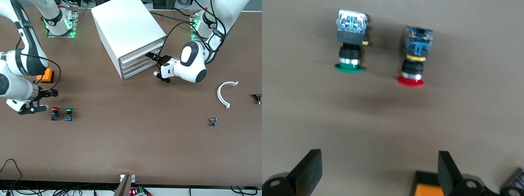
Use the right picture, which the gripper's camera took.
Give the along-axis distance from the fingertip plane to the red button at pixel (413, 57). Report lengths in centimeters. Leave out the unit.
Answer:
9.4
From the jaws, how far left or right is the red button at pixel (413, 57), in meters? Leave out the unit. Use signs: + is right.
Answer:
0.035
